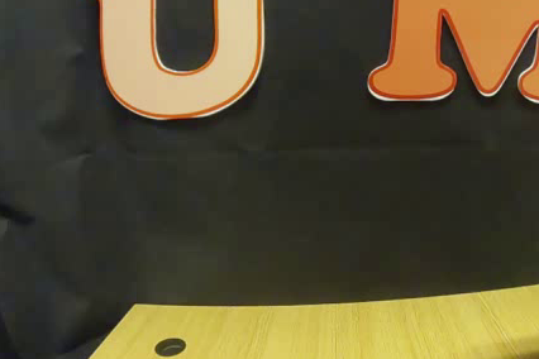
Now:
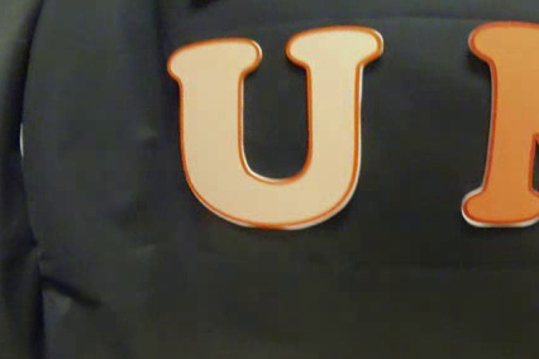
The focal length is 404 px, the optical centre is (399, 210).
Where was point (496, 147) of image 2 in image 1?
[400, 22]
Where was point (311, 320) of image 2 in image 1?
[231, 213]
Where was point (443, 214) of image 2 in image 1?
[352, 93]
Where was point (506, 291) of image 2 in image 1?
[424, 174]
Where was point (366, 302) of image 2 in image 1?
[281, 190]
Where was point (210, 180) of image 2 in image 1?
[126, 80]
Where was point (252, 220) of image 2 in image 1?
[166, 113]
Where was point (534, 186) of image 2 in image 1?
[443, 60]
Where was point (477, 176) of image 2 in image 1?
[383, 52]
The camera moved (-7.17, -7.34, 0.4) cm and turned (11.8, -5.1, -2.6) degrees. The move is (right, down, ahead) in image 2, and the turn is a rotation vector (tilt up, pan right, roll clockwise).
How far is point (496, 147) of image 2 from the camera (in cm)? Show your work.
Match in image 1: (400, 22)
Lens distortion: too large to triangulate
Depth: about 51.9 cm
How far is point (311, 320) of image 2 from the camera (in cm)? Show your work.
Match in image 1: (231, 213)
Lens distortion: too large to triangulate
Depth: about 57.4 cm
